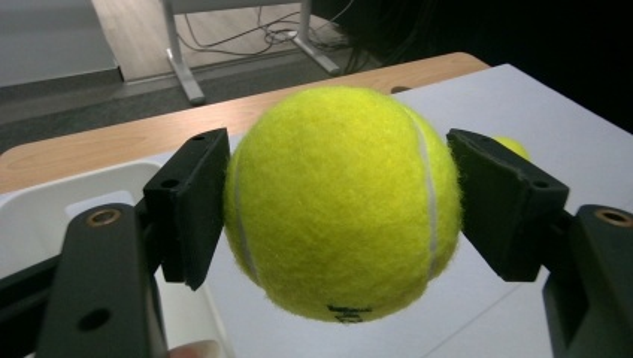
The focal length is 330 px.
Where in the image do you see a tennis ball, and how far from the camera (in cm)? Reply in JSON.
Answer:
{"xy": [344, 202], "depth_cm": 6.1}

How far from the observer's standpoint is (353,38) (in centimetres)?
219.8

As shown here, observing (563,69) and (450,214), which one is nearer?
(450,214)

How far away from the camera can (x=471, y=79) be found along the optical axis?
1.881 feet

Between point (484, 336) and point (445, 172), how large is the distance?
25.4 cm

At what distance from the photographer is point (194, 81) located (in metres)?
1.64

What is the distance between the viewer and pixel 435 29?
154.4cm

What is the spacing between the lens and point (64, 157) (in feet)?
1.23

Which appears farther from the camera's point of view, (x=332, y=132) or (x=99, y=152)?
(x=99, y=152)

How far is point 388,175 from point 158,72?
6.392 feet

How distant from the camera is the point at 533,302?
28.8cm

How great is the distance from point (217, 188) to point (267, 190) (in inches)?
1.28

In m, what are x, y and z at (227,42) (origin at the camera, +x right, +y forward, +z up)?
(-0.566, 2.057, 0.872)

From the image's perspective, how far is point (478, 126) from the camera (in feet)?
1.55

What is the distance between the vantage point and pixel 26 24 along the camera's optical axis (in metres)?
1.34

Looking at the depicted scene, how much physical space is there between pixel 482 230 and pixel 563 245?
0.063ft

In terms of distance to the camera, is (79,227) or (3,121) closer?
(79,227)

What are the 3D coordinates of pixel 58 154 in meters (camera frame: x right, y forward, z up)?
(-0.302, 0.377, 0.029)
